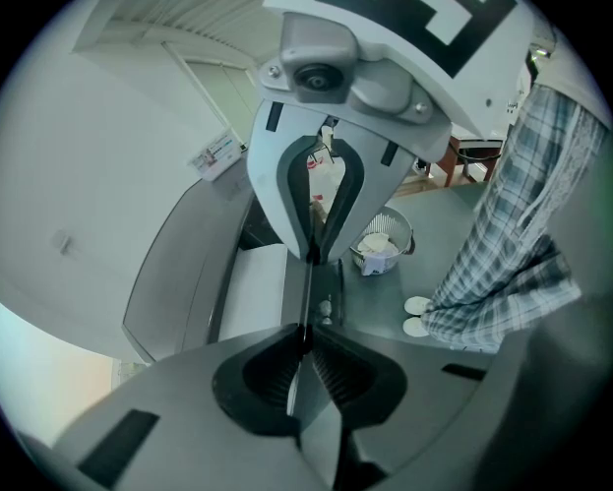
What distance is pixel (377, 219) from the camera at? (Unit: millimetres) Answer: 912 millimetres
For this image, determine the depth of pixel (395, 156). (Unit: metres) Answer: 0.075 metres
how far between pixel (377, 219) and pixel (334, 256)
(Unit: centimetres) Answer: 90.7 centimetres
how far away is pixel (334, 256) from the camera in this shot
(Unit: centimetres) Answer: 13.5 centimetres
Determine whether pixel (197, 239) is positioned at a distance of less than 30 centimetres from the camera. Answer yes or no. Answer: Yes
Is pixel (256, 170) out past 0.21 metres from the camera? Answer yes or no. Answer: No
